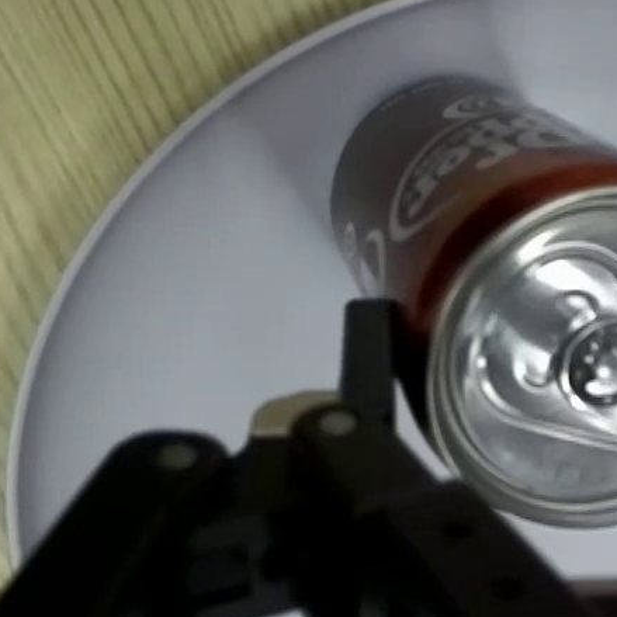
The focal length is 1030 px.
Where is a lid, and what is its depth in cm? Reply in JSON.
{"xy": [605, 336], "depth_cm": 15.0}
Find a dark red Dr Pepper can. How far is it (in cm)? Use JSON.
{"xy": [567, 266], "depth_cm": 14.9}
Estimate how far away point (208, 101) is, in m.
0.223
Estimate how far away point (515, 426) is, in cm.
15.2
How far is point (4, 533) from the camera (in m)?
0.262
